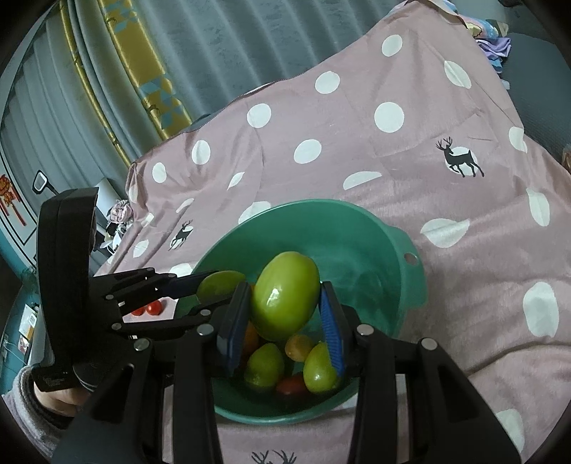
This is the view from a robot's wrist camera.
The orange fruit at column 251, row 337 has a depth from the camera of 18.8 cm.
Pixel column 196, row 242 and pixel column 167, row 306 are 14.5 cm apart.
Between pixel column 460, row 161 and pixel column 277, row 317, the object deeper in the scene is pixel column 460, row 161.
